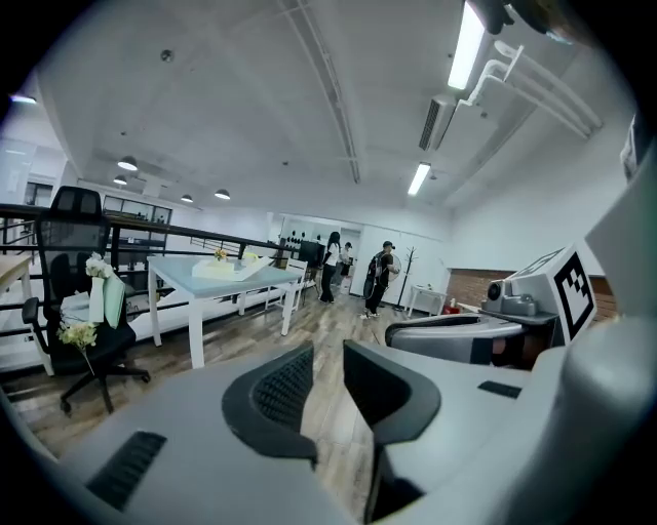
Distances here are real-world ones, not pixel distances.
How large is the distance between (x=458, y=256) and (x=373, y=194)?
9.419 feet

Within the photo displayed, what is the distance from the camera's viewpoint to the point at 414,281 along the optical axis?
12.756ft

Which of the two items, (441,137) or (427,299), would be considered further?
(427,299)

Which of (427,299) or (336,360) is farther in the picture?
(427,299)

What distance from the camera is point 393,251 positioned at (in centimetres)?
408.3

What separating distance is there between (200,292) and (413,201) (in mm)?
4923

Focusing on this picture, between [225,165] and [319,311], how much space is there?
540.8cm

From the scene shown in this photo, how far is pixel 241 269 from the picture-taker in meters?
1.30

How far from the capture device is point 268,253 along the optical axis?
16.363ft

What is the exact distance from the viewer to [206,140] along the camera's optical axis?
272.9cm

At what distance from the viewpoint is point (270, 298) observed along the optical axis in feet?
8.29

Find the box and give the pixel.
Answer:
(228,270)

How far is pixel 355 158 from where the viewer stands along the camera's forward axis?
3157mm

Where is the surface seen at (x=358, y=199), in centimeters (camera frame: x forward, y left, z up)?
(434.3, -90.5, 193.2)

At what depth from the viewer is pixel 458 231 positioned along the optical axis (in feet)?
10.89

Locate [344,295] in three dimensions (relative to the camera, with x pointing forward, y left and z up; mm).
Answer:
(4331, -460, -899)

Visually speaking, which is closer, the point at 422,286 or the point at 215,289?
the point at 215,289

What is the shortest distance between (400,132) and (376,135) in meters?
0.49
